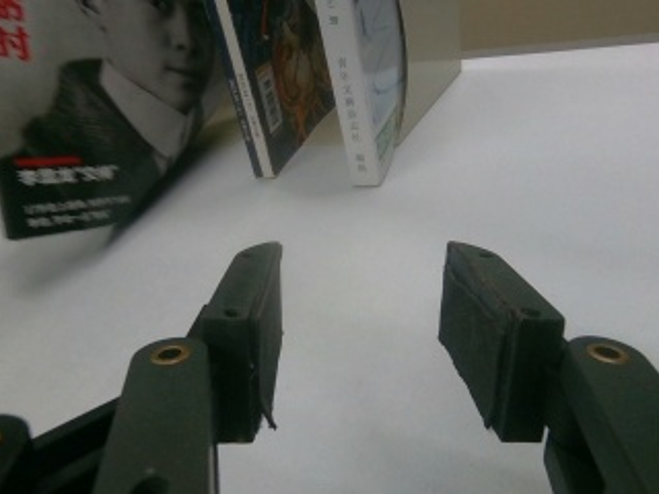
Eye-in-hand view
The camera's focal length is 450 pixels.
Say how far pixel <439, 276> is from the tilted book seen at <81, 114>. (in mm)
199 millimeters
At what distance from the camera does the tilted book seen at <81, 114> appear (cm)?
23.1 centimeters
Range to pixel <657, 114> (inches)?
10.0 inches
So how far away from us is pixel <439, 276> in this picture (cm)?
18.9 centimeters
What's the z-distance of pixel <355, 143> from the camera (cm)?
24.0 centimeters
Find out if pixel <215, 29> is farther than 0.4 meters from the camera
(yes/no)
no
